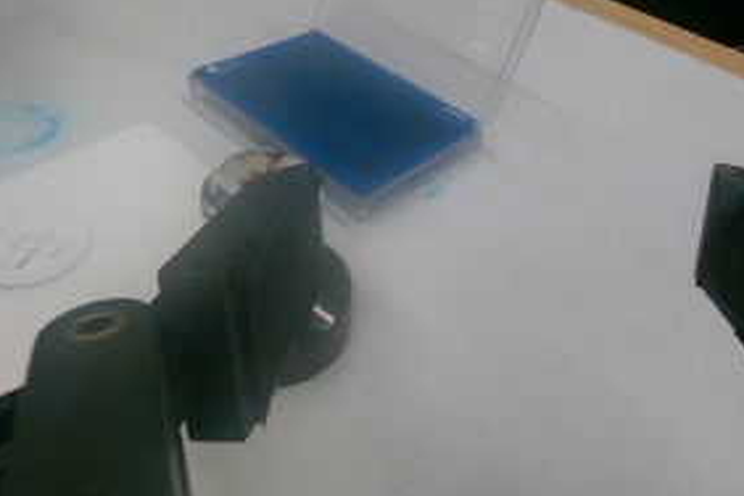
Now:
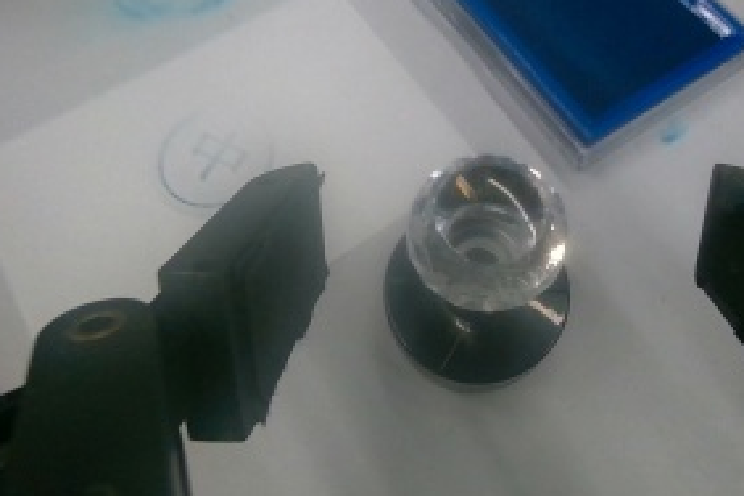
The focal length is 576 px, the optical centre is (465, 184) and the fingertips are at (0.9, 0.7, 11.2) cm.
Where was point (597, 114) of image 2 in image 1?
[368, 176]
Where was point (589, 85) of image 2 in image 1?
[361, 160]
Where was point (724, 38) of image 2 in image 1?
[458, 126]
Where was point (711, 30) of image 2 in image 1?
[449, 122]
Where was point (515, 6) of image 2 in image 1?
[301, 119]
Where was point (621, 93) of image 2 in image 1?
[386, 163]
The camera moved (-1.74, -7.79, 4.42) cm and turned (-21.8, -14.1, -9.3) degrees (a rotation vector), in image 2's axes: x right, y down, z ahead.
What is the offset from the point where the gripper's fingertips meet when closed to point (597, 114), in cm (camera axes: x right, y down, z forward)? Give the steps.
Same point in image 1: (368, 176)
Lens distortion: small
Without the rotation = (368, 176) rotated by (21.8, 14.1, 9.3) degrees = (532, -60)
Shift in y = -60 - 114 = -174 px
Pixels from centre = -60 - 184 = -244 px
Depth = (focal length * move down - pixels from centre * move ahead) / shift = (576 * (-7.79) - (-244) * 4.42) / (-174) = (-4487.04 - (-1078.48)) / (-174) = -3408.56 / (-174) = 19.6 cm
Right of the camera = (x - centre x) * depth / focal length = (597 - 465) * 19.6 / 576 = 4.5 cm
Down from the camera = (y - centre y) * depth / focal length = (114 - 184) * 19.6 / 576 = -2.4 cm
Offset = (right, down, depth) - fingertips = (4.5, -2.4, 19.6) - (0.9, 0.7, 11.2) = (3.6, -3.1, 8.4) cm
Between the fingers? no
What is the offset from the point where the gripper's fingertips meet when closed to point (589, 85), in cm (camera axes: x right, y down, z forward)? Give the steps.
Same point in image 1: (361, 160)
Lens distortion: small
Without the rotation = (361, 160) rotated by (21.8, 14.1, 9.3) degrees = (527, -79)
Shift in y = -79 - 85 = -164 px
Pixels from centre = -79 - 184 = -263 px
Depth = (focal length * move down - pixels from centre * move ahead) / shift = (576 * (-7.79) - (-263) * 4.42) / (-164) = (-4487.04 - (-1162.46)) / (-164) = -3324.58 / (-164) = 20.3 cm
Right of the camera = (x - centre x) * depth / focal length = (589 - 465) * 20.3 / 576 = 4.4 cm
Down from the camera = (y - centre y) * depth / focal length = (85 - 184) * 20.3 / 576 = -3.5 cm
Offset = (right, down, depth) - fingertips = (4.4, -3.5, 20.3) - (0.9, 0.7, 11.2) = (3.5, -4.2, 9.1) cm
Between the fingers? no
